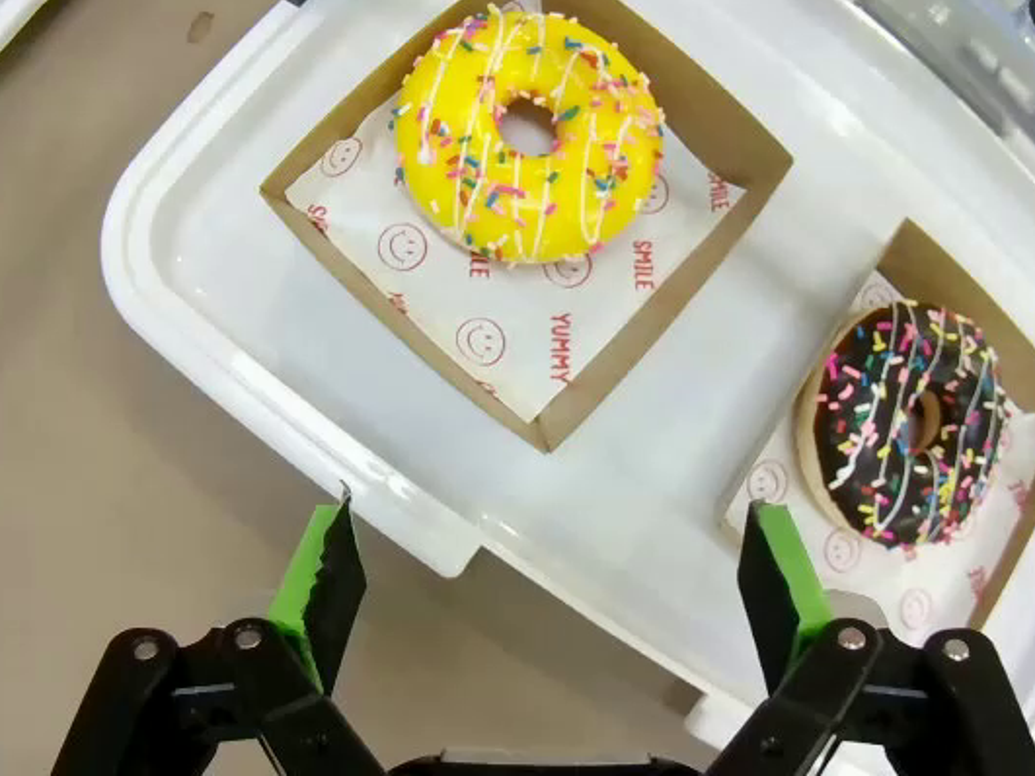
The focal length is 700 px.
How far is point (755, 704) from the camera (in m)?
0.23
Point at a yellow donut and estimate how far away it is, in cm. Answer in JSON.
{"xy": [519, 209], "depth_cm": 22.4}
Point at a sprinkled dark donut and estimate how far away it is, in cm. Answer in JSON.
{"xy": [905, 406], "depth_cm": 22.6}
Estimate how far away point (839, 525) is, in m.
0.24
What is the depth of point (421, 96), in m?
0.22
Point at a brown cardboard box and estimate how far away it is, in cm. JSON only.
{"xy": [726, 137], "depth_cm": 25.2}
